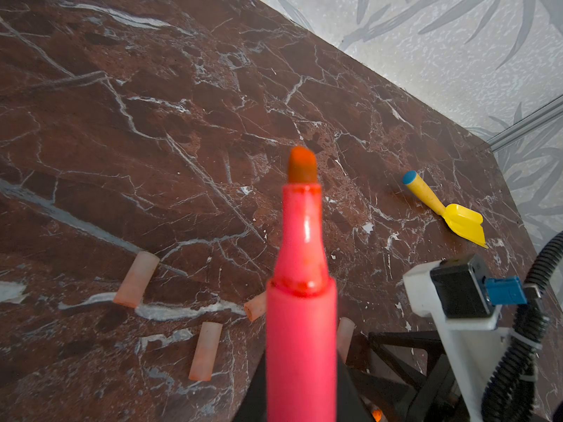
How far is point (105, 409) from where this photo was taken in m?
0.161

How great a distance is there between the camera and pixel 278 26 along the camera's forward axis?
414mm

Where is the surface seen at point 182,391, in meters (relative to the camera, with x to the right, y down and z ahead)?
(-0.034, 0.058, 0.086)

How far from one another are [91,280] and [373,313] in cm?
26.6

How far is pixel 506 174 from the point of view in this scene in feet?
2.235

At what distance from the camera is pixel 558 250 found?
13.2 centimetres

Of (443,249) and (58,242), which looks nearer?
(58,242)

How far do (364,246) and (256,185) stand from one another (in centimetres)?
15.8

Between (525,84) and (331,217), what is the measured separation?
701 millimetres

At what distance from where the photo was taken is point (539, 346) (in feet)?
0.385

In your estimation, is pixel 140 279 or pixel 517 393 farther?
pixel 140 279

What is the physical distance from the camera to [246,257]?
9.24 inches

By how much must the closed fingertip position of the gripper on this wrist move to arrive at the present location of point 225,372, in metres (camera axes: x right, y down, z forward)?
(-0.051, 0.069, 0.098)

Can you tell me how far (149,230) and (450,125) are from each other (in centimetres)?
72.0

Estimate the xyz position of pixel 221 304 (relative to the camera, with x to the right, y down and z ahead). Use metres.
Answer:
(-0.050, 0.075, 0.210)

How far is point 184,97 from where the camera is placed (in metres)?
0.276

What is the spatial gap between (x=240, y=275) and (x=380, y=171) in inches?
11.10

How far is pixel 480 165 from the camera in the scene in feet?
1.920

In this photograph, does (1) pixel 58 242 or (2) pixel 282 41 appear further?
(2) pixel 282 41

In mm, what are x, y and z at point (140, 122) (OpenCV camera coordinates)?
(-135, -80, 244)

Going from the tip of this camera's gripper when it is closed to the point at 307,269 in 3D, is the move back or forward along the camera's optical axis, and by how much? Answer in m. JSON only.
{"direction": "back", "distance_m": 0.048}

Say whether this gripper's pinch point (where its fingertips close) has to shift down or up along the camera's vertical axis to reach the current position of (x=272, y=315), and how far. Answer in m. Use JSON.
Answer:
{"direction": "up", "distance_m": 0.031}

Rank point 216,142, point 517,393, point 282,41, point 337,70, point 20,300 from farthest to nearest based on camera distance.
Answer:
1. point 337,70
2. point 282,41
3. point 216,142
4. point 20,300
5. point 517,393

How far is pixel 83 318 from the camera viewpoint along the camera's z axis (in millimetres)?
173

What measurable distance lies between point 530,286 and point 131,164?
30.3 centimetres

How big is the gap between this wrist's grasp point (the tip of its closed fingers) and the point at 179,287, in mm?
141

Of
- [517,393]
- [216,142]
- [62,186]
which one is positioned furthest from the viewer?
[216,142]
